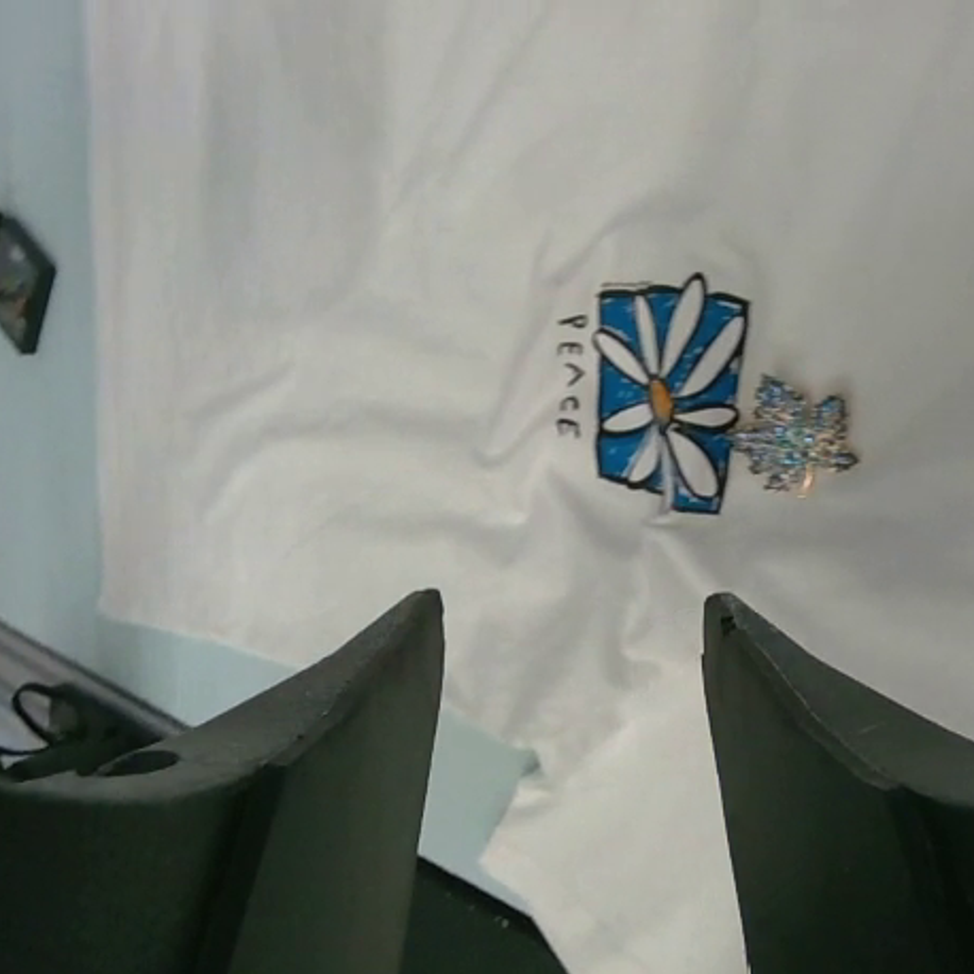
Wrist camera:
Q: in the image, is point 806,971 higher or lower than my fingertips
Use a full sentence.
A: Point 806,971 is lower in the image.
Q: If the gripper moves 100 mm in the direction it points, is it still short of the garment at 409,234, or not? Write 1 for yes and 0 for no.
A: 1
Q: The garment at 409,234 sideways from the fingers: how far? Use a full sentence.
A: Lining my fingers up with the garment at 409,234 takes a sideways move of 73 mm left.
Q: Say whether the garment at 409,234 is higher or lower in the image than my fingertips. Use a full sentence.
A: The garment at 409,234 is higher in the image.
